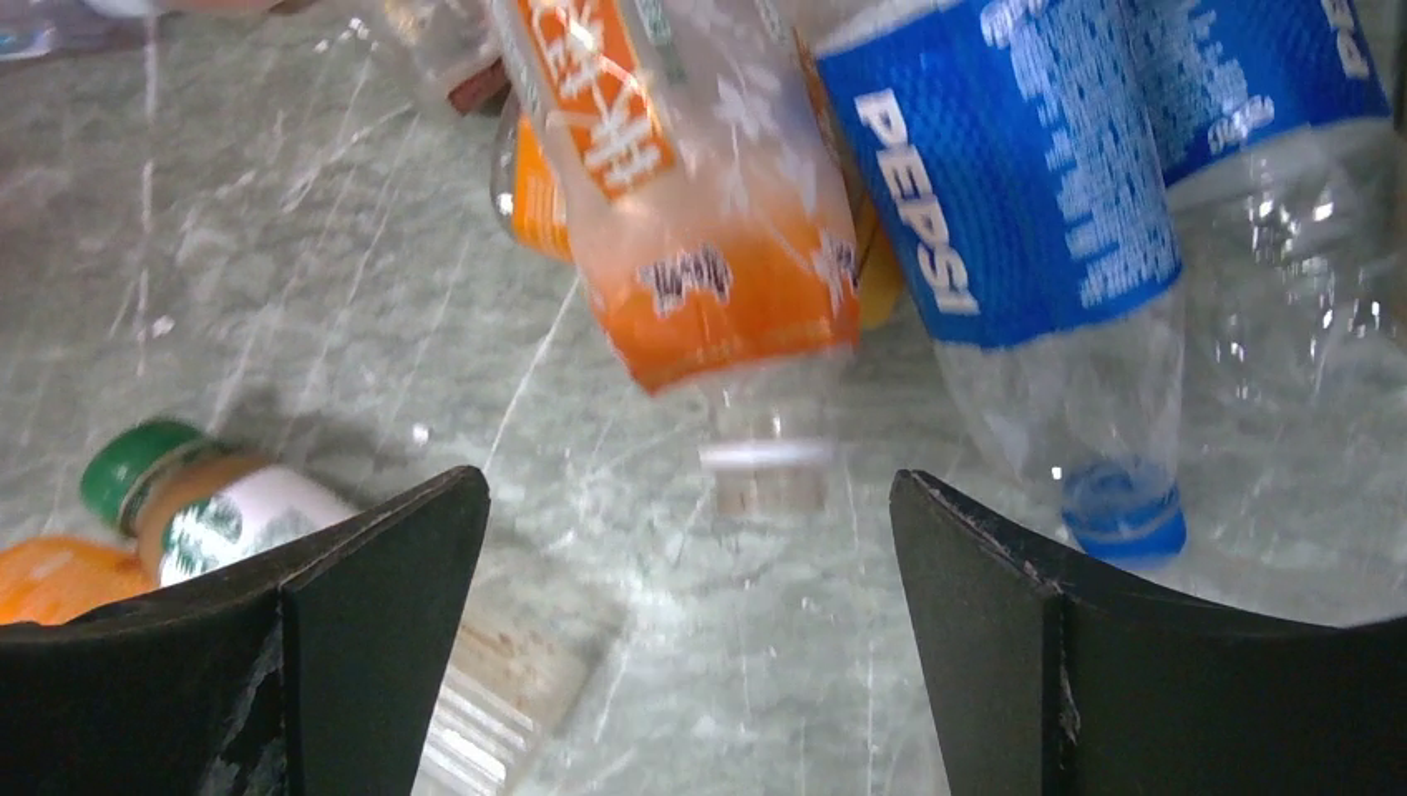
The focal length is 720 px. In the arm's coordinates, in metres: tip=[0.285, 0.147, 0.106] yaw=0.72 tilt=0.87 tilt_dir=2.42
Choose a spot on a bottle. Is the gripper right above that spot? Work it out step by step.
Bottle: at (984, 90)
Where the gripper would land: (696, 480)
Gap right in the picture: about 0.057 m
Gap up in the picture: about 0.077 m
Picture right, in the arm's axes = (cos(yaw), sin(yaw)) = (cos(0.72), sin(0.72)) = (0.752, 0.659)
Picture up, in the arm's axes = (-sin(yaw), cos(yaw)) = (-0.659, 0.752)
Move = gap right * picture right + gap up * picture up = 0.057 * (0.752, 0.659) + 0.077 * (-0.659, 0.752) = (-0.008, 0.095) m
Target = tip + move = (0.285, 0.147) + (-0.008, 0.095) = (0.277, 0.242) m
Length of the move = sqrt((-0.008)^2 + 0.095^2) = 0.095 m
Lined up (within 0.02 m)? 0.095 >= 0.02, so no
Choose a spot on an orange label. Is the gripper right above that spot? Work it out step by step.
Orange label: at (583, 48)
Where the gripper would land: (696, 480)
Gap right in the picture: about -0.021 m
Gap up in the picture: about 0.089 m
Picture right, in the arm's axes = (cos(yaw), sin(yaw)) = (cos(0.72), sin(0.72)) = (0.752, 0.659)
Picture up, in the arm's axes = (-sin(yaw), cos(yaw)) = (-0.659, 0.752)
Move = gap right * picture right + gap up * picture up = -0.021 * (0.752, 0.659) + 0.089 * (-0.659, 0.752) = (-0.074, 0.053) m
Target = tip + move = (0.285, 0.147) + (-0.074, 0.053) = (0.211, 0.200) m
Length of the move = sqrt((-0.074)^2 + 0.053^2) = 0.091 m
Lined up (within 0.02 m)? 0.091 >= 0.02, so no
